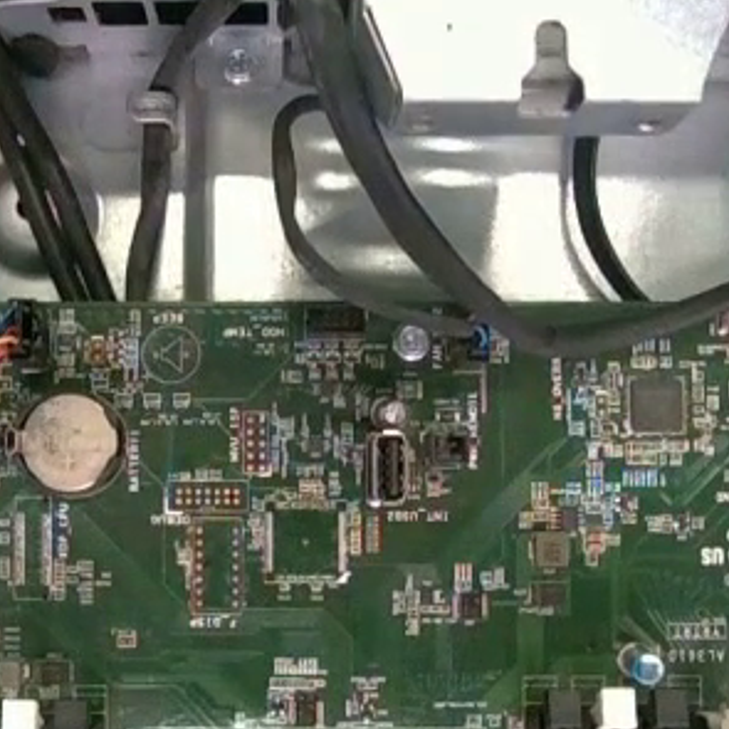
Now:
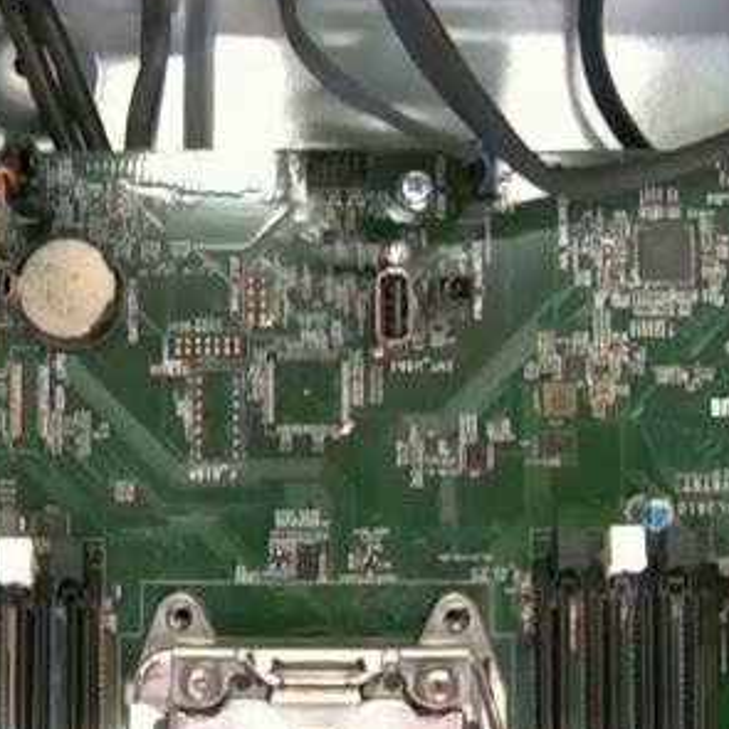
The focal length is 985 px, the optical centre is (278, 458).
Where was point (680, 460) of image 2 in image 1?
[671, 609]
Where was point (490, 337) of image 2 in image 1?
[486, 487]
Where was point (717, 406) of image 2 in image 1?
[708, 555]
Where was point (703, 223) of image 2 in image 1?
[694, 373]
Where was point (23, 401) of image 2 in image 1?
[27, 550]
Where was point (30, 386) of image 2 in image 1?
[34, 535]
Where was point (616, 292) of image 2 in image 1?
[609, 443]
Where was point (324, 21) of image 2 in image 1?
[323, 163]
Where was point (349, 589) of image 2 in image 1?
out of view
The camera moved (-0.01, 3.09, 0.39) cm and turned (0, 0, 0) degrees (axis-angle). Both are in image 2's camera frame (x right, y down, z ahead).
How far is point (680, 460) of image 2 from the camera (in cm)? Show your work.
Match in image 1: (671, 609)
Lens distortion: small
With the camera's turn undone = (671, 609) rotated by (0, 0, 0) degrees = (671, 609)
Parallax in y = 609 − 460 = 149 px
Pixels from centre = 609 − 458 = 151 px
Depth = (focal length × move down − pixels from centre × move ahead) / parallax = (985 × 3.09 − 151 × 0.39) / 149 = (3043.65 − 58.89) / 149 = 2984.76 / 149 = 20.0 cm
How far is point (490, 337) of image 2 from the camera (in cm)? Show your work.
Match in image 1: (486, 487)
Lens distortion: small
With the camera's turn undone = (486, 487) rotated by (0, 0, 0) degrees = (486, 487)
Parallax in y = 487 − 337 = 150 px
Pixels from centre = 487 − 458 = 29 px
Depth = (focal length × move down − pixels from centre × move ahead) / parallax = (985 × 3.09 − 29 × 0.39) / 150 = (3043.65 − 11.31) / 150 = 3032.34 / 150 = 20.2 cm
